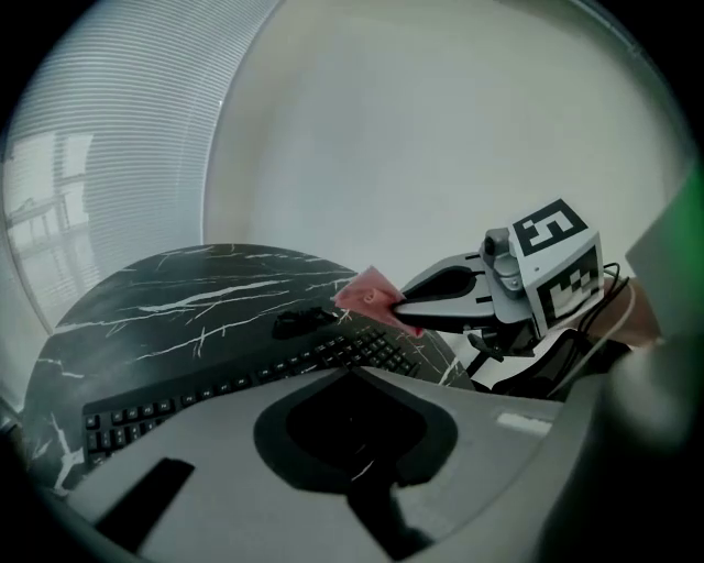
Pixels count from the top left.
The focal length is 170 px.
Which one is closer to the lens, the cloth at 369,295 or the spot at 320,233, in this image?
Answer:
It looks like the cloth at 369,295 is nearer.
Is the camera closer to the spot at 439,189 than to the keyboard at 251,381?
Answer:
No
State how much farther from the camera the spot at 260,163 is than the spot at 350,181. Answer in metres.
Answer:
Around 0.127 m, I think.
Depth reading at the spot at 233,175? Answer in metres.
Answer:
The spot at 233,175 sits about 0.772 m away.
